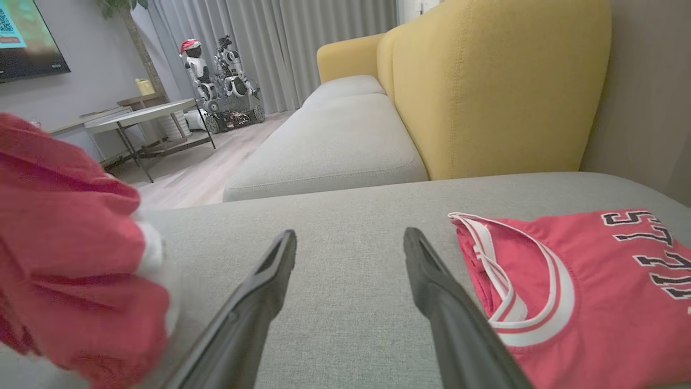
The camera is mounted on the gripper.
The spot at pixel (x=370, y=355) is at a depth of 220 millimetres.
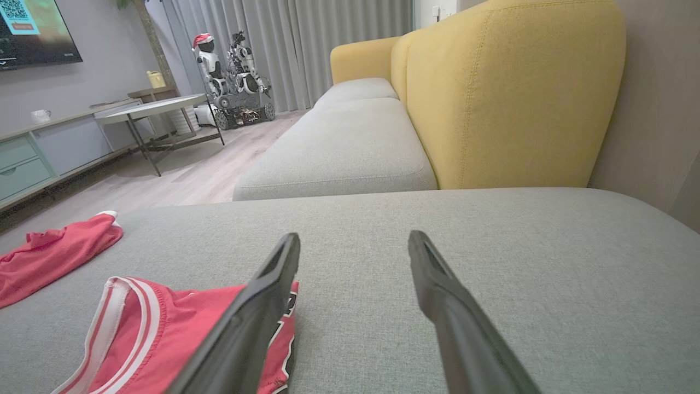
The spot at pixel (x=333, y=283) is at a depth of 309 millimetres.
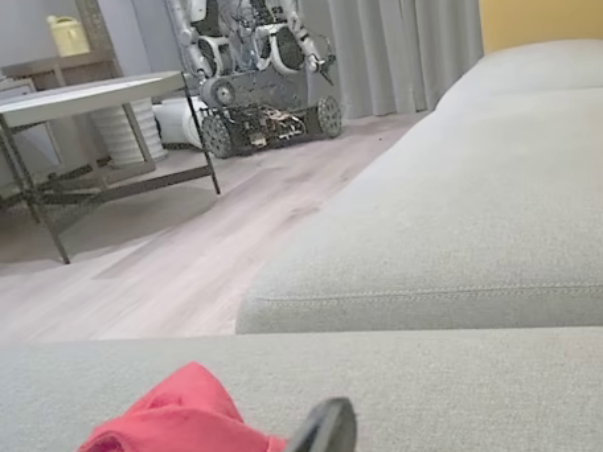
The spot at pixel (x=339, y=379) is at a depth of 442 millimetres.
